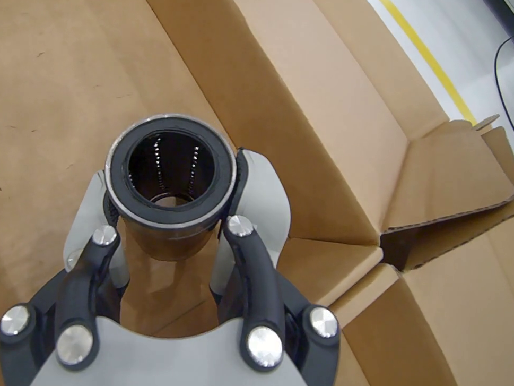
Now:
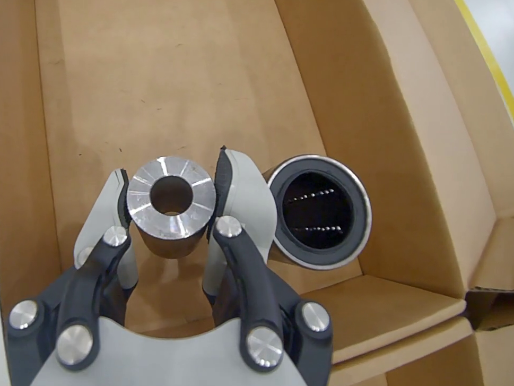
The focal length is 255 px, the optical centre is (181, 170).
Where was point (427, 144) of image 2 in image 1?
[302, 97]
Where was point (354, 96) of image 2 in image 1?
[228, 66]
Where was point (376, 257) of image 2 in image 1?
[294, 219]
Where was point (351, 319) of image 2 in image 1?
hidden
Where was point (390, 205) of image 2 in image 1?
[289, 167]
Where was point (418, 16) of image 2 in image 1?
out of view
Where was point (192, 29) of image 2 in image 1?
[52, 34]
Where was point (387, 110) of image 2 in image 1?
[258, 72]
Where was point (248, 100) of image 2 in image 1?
[131, 96]
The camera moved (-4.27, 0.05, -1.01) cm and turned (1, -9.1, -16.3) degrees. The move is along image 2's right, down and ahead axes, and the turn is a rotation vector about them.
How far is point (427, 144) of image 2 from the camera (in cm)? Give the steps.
In image 1: (302, 97)
Lens distortion: too large to triangulate
Depth by eye ≈ 12.7 cm
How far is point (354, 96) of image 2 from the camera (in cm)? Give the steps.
In image 1: (228, 66)
Lens distortion: too large to triangulate
Depth by eye ≈ 15.8 cm
